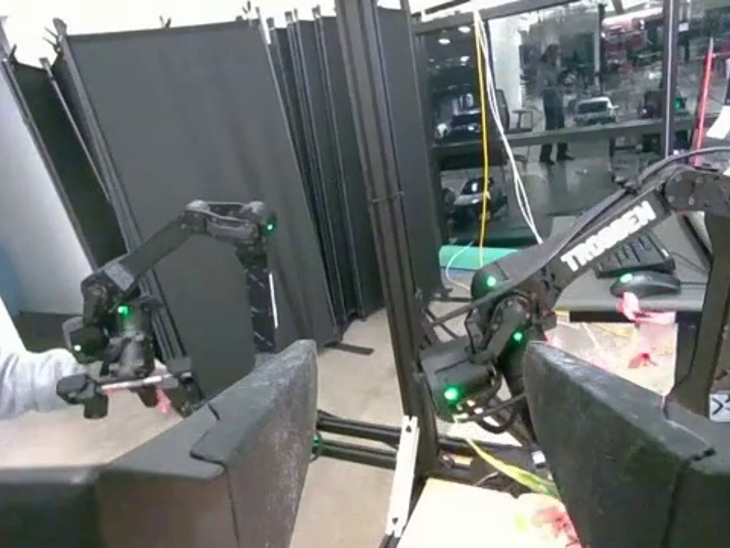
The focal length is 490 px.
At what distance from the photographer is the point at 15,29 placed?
288.8 centimetres

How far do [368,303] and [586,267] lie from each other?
2.813 m

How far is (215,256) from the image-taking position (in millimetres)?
2459

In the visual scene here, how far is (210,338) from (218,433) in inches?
102.14

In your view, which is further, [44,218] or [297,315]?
[44,218]

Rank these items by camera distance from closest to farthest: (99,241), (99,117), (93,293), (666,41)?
(93,293)
(99,117)
(99,241)
(666,41)

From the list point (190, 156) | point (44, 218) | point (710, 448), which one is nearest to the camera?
point (710, 448)

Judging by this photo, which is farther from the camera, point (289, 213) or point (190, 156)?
point (289, 213)

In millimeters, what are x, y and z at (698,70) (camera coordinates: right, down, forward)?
(2037, -1239, 2907)

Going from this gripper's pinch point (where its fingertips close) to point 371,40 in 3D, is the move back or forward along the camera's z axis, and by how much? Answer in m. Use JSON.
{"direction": "forward", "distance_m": 0.410}

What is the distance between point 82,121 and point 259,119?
761mm

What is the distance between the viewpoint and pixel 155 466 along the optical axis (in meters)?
0.058

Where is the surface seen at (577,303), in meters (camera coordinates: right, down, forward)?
(0.442, 0.062, 1.008)

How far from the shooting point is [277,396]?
0.078m

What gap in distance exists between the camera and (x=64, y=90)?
2.324 metres

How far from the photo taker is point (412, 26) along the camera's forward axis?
3.134 metres

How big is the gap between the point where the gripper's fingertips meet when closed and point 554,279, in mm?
392

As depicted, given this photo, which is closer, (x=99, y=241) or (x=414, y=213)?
(x=99, y=241)

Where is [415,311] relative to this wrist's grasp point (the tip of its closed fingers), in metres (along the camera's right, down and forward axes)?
(0.051, 0.029, 0.520)

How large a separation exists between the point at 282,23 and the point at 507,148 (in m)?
1.688

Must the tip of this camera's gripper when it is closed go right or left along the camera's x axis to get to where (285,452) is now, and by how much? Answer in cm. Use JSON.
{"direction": "left", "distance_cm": 2.7}

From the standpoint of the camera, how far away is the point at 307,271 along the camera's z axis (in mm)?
2790

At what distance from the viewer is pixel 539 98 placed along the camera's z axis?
11.059 ft

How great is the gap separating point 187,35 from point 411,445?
7.005 ft

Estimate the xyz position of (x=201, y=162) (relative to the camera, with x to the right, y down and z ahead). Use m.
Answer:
(-0.753, -0.516, 2.294)

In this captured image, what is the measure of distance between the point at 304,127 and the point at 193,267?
3.125 ft

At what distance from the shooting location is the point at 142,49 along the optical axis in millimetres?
2063
